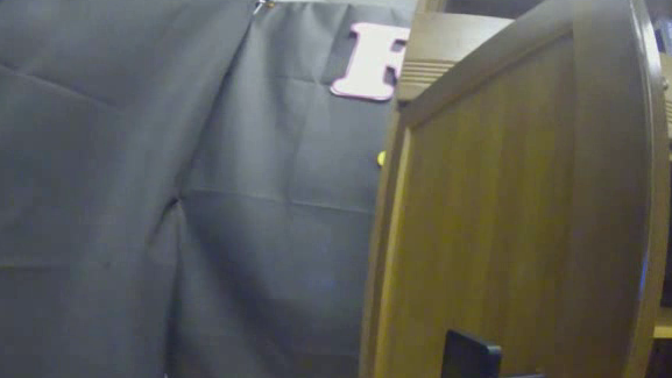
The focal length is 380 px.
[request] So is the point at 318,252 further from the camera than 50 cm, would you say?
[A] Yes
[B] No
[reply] A
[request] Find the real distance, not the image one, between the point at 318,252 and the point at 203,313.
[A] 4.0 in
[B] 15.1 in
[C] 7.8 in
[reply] B
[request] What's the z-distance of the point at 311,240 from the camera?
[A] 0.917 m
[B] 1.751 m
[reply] A
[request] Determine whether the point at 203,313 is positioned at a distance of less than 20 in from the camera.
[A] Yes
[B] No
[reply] B
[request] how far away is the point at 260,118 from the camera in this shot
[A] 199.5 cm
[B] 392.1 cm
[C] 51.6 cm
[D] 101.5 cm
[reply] D
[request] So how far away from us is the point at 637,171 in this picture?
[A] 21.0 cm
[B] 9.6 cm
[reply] B
